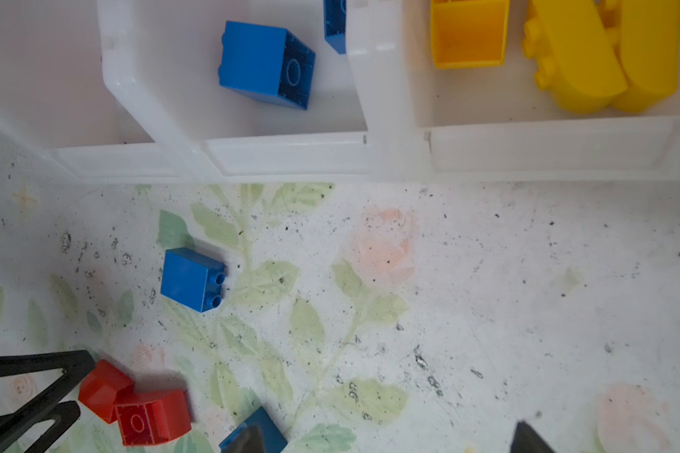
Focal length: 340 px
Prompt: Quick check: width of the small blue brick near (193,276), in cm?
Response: Around 4.4 centimetres across.

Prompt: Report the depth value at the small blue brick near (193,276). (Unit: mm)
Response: I'd estimate 242 millimetres.

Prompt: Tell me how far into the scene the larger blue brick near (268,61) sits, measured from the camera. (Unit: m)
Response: Roughly 0.184 metres from the viewpoint.

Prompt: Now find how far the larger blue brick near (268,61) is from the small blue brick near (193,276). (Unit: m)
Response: I'd say 0.147 metres.

